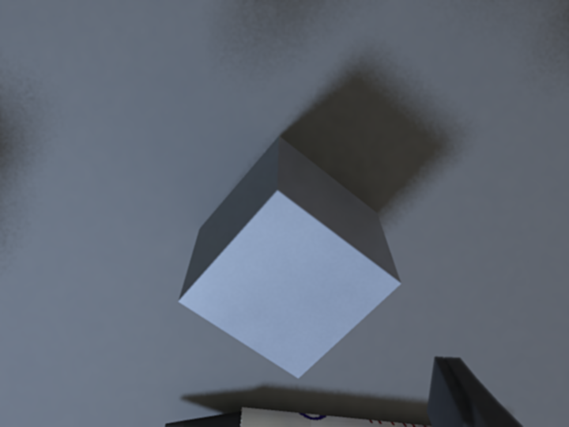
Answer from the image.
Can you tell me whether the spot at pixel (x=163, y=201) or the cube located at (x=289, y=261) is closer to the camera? cube located at (x=289, y=261)
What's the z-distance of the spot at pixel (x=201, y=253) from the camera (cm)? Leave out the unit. 15.7
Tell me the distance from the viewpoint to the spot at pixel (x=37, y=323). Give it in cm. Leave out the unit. 19.7
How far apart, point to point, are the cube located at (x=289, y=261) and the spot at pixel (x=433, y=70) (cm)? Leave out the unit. 6.9
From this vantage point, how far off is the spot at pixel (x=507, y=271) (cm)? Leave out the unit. 18.8
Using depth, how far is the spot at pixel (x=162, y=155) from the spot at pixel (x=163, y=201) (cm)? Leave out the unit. 1.5
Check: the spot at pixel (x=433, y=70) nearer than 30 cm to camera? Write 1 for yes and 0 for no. 1
